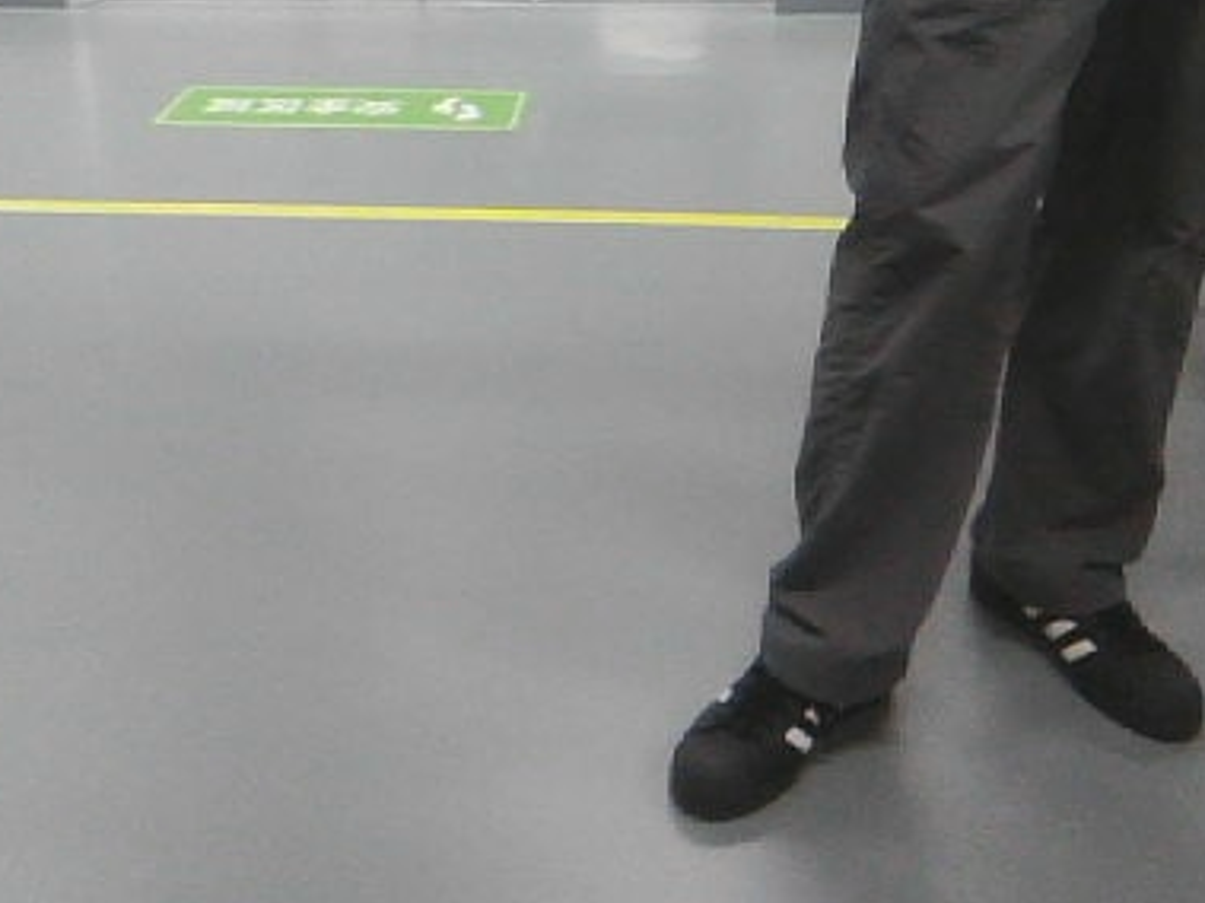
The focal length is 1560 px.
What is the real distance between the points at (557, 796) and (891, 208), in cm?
59.1
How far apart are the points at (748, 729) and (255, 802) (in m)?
0.444
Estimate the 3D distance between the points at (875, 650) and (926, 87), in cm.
48.9
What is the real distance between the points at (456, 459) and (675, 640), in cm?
46.1
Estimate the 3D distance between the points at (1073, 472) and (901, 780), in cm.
34.5
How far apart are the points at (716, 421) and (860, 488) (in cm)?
62.2
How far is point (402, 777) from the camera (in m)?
1.431
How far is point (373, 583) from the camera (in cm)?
172.9
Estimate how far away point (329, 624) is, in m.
1.656
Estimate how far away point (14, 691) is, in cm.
155.4
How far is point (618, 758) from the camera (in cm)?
144.0
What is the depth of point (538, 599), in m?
1.675
